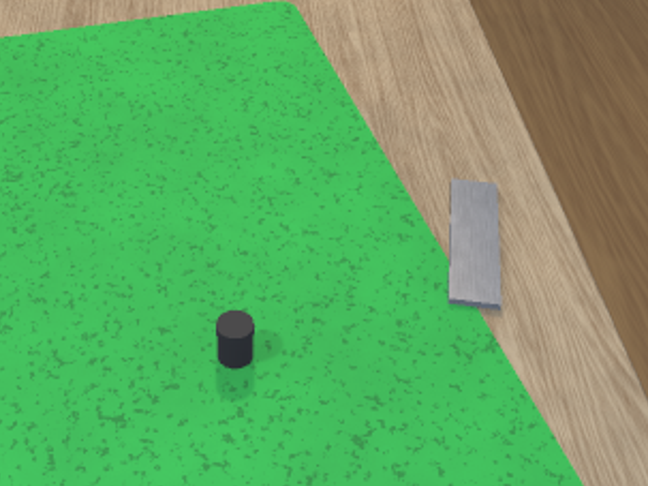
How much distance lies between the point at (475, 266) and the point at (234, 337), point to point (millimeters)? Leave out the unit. 164
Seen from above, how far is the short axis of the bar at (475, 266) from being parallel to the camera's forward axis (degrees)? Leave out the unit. 83
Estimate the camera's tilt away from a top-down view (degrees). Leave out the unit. 46
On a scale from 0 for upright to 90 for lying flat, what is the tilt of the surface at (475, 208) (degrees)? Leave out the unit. 90
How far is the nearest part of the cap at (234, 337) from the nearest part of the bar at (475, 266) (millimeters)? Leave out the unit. 120
